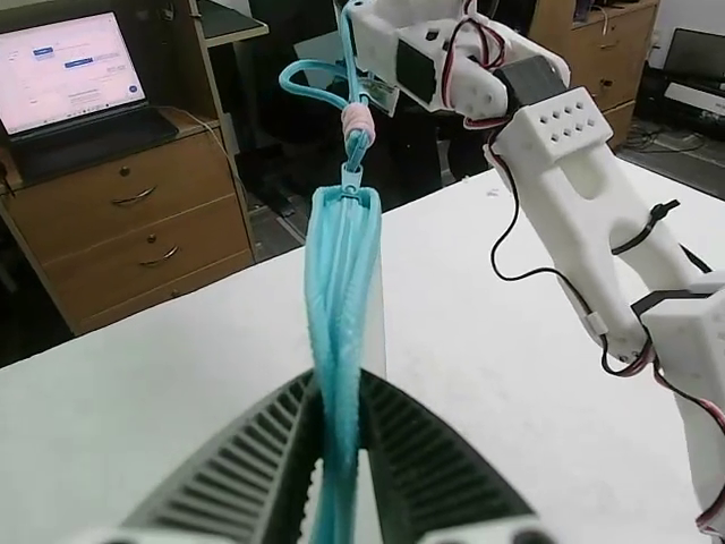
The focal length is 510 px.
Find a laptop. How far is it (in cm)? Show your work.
Pixel: (76, 112)
Edges: (57, 23), (100, 162)
Size in pixels = sqrt((100 - 57)^2 + (162 - 23)^2) = 145 px
Real size ≈ 39.7 cm
Depth = focal length * real size / size in pixels = 510 * 39.7 / 145 = 139.6 cm
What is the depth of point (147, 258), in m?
1.659
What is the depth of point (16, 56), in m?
1.389
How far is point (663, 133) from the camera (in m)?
2.889
